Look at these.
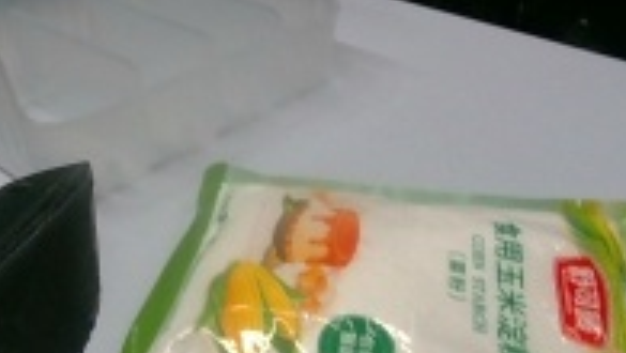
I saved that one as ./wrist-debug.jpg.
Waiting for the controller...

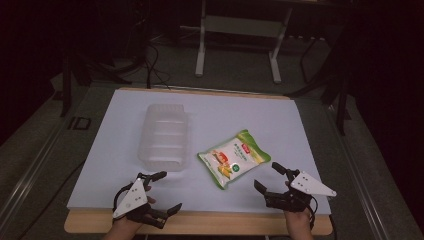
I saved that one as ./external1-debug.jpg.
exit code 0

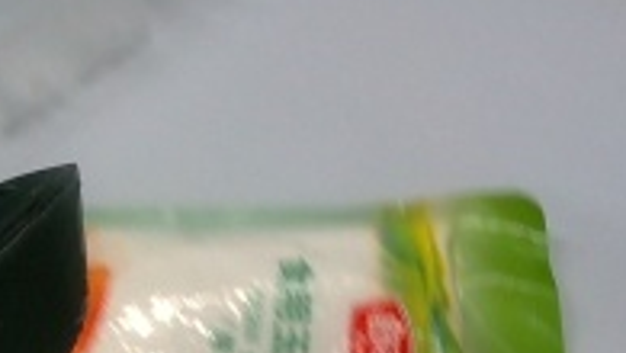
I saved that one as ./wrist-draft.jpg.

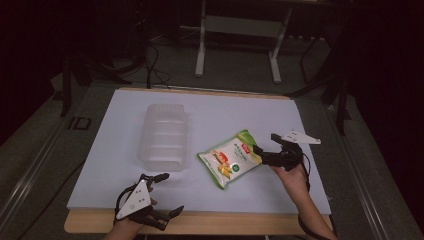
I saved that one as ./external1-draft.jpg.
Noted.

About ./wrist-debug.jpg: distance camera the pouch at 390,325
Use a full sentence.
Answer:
The distance from the camera to the pouch at 390,325 is 0.24 meters.
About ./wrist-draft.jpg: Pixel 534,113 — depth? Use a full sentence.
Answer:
Pixel 534,113 lies at roughly 0.33 meters from the camera.
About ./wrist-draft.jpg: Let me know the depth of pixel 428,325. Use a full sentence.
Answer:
Relative to the camera, pixel 428,325 sits at a depth of 0.22 meters.
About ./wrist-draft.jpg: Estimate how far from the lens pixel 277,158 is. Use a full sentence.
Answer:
Pixel 277,158 lies at roughly 0.31 meters from the camera.
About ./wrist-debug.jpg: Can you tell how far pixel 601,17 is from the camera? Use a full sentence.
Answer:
The camera sees pixel 601,17 at a depth of 2.18 meters.
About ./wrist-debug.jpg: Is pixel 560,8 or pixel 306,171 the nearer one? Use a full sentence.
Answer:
Of pixel 560,8 and pixel 306,171, the lower depth value goes to pixel 306,171.
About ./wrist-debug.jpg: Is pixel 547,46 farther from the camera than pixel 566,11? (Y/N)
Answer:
N
